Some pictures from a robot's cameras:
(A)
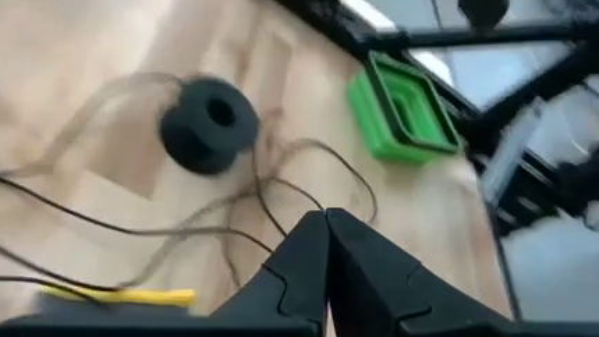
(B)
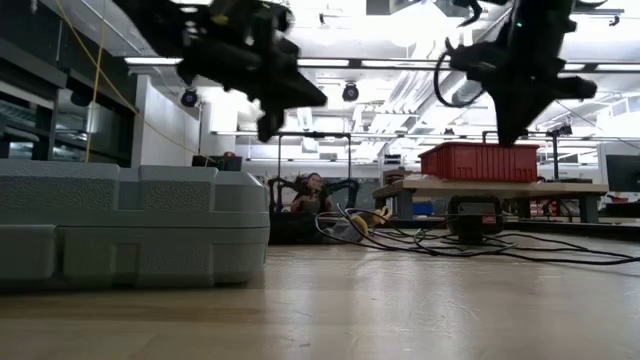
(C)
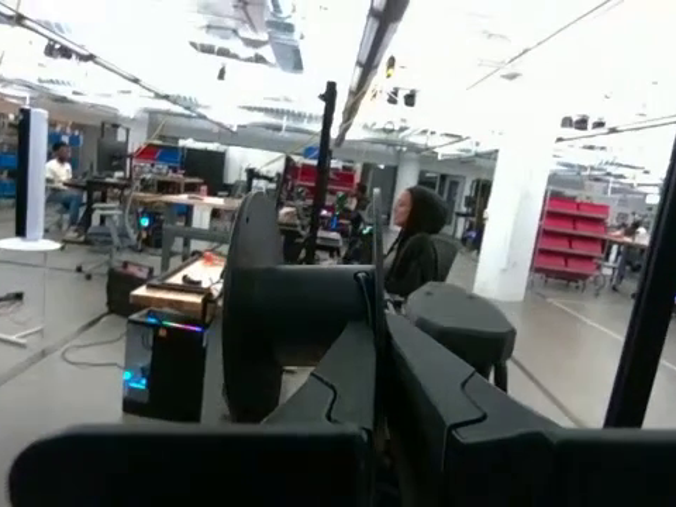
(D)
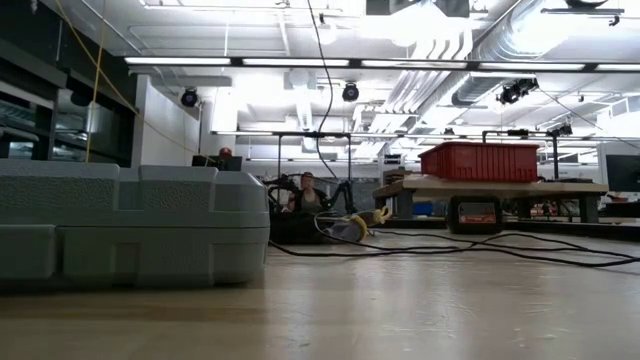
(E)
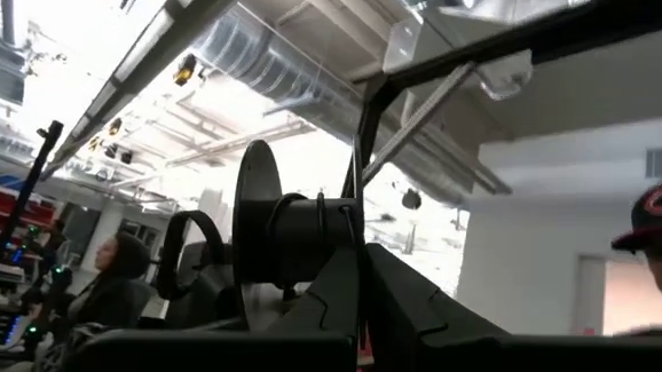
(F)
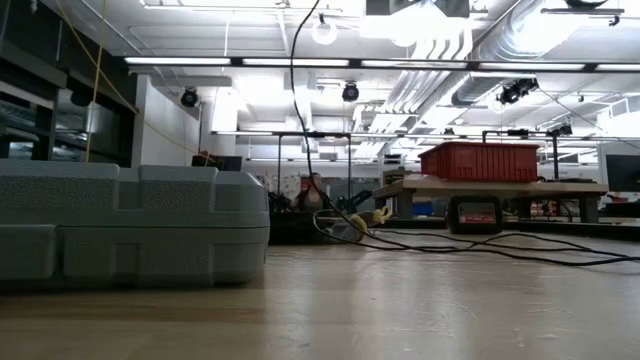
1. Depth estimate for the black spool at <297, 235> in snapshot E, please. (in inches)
4.8
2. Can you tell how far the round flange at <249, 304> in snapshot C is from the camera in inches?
5.0
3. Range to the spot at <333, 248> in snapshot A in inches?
3.4
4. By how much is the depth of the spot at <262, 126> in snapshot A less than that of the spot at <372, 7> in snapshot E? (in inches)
75.6
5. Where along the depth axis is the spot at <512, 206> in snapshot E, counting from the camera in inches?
143.7
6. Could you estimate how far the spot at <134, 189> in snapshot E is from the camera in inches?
208.6
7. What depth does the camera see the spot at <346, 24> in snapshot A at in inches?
21.7
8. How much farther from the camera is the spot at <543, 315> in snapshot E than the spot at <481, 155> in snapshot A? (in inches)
99.9
